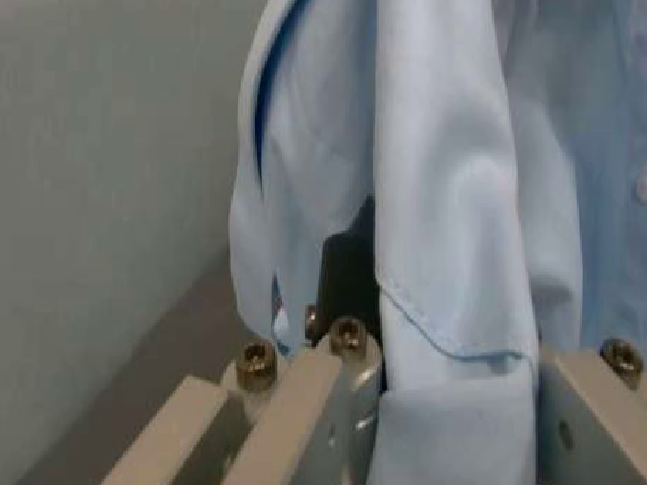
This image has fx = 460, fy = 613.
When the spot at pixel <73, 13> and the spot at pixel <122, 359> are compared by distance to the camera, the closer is the spot at pixel <73, 13>.
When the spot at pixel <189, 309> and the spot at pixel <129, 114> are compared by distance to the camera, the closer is the spot at pixel <129, 114>.
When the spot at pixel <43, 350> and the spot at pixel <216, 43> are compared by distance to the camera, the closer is the spot at pixel <43, 350>.
